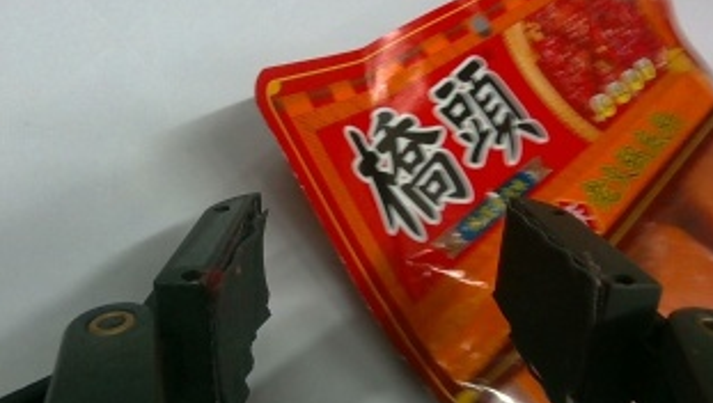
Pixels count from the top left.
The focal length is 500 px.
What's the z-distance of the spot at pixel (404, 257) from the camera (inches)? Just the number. 5
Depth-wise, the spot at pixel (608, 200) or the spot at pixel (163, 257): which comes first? spot at pixel (163, 257)
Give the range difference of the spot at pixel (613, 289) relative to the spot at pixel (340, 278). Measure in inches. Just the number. -2
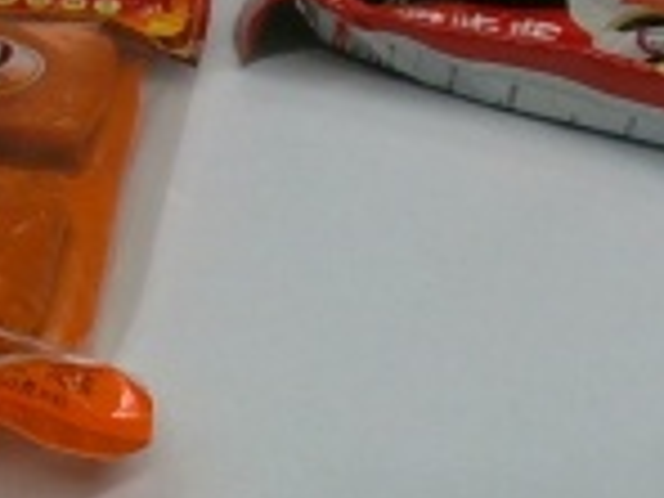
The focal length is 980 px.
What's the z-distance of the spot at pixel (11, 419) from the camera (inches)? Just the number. 7
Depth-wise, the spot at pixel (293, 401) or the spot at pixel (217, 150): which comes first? spot at pixel (293, 401)
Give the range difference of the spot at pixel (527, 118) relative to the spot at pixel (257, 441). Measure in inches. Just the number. 5
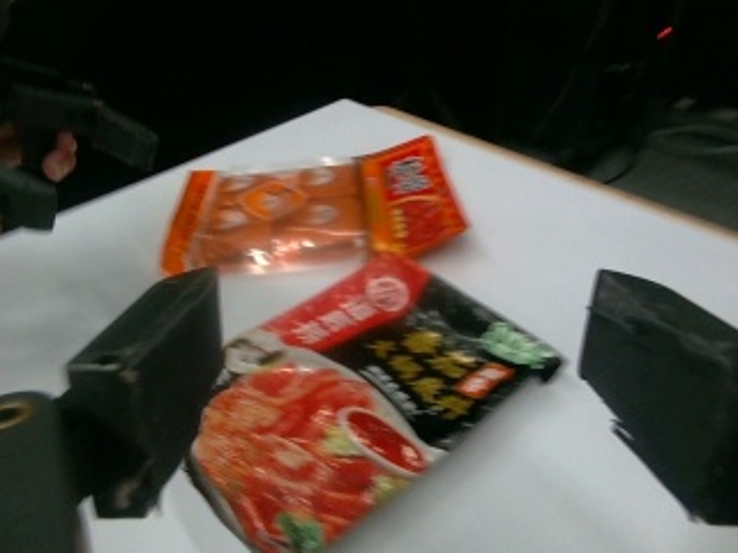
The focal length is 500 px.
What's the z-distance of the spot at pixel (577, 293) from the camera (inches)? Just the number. 15
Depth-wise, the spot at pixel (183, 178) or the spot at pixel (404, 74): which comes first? spot at pixel (183, 178)
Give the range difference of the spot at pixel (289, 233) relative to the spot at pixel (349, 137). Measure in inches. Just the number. -7
